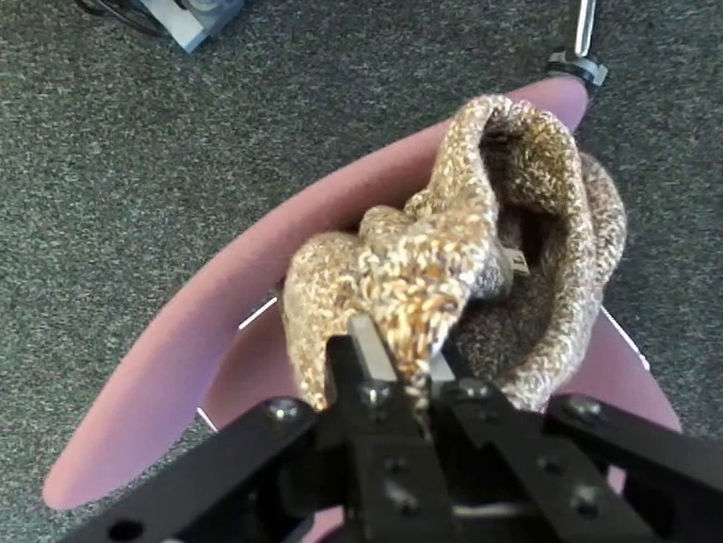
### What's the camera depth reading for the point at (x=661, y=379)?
About 125.0 centimeters

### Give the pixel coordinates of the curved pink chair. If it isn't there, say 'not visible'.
(x=223, y=292)

